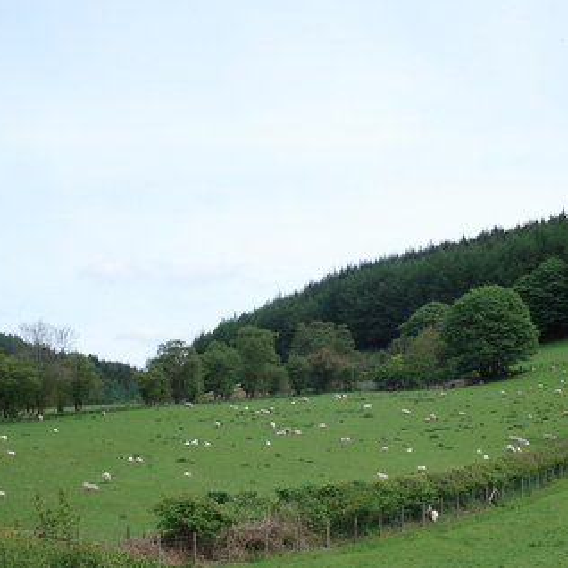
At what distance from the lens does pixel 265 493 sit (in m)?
35.1

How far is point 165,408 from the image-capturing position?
70.7m

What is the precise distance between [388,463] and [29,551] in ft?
98.8

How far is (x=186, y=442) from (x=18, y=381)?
78.3ft

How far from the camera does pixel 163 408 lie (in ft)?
232

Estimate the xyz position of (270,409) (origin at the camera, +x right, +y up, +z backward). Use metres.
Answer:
(-1.25, -11.95, -67.85)

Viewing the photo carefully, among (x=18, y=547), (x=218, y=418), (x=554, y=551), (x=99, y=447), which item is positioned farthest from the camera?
(x=218, y=418)

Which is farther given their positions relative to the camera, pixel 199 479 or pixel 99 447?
pixel 99 447

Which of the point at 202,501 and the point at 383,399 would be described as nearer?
the point at 202,501

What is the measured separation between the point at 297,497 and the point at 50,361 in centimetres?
5532

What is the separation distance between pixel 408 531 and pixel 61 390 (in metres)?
50.5

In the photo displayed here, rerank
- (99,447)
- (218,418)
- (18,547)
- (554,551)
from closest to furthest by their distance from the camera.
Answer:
1. (18,547)
2. (554,551)
3. (99,447)
4. (218,418)

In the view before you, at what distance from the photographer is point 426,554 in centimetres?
2715

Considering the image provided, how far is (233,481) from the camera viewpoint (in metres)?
39.5

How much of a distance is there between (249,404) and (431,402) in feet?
64.3

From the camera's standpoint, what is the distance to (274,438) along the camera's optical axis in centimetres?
5253

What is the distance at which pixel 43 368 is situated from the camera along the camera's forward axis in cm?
7496

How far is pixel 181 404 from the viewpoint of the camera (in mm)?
76996

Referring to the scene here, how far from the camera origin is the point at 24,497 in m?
36.3

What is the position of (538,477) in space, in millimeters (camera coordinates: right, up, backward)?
(14107, -10739, -38246)

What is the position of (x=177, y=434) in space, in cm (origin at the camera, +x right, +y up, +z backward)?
(-787, -1129, -5387)

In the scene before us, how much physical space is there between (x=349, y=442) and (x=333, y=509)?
1957 centimetres

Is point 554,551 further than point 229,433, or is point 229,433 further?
point 229,433
